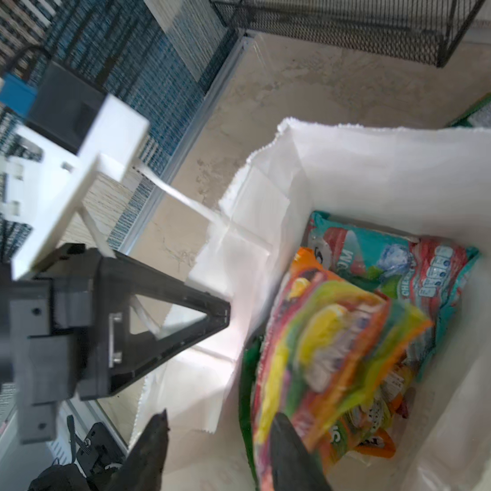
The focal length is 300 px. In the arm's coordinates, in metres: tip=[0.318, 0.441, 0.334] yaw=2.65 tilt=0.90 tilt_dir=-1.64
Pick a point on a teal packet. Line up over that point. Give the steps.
Teal packet: pixel (410, 264)
Going straight down, the gripper lands at: (336, 387)
Error right in the picture ~ 0.084 m
Error up in the picture ~ 0.094 m
Picture right, in the arm's axes = (cos(yaw), sin(yaw)) = (cos(2.65), sin(2.65)) = (-0.882, 0.472)
Picture up, in the arm's axes = (-sin(yaw), cos(yaw)) = (-0.472, -0.882)
Move = error right * picture right + error up * picture up = 0.084 * (-0.882, 0.472) + 0.094 * (-0.472, -0.882) = (-0.118, -0.043) m
New position = tip + move = (0.318, 0.441) + (-0.118, -0.043) = (0.200, 0.398) m
Distance to move = sqrt((-0.118)**2 + (-0.043)**2) = 0.126 m
Lined up already (within 0.02 m)? 0.126 >= 0.02, so no
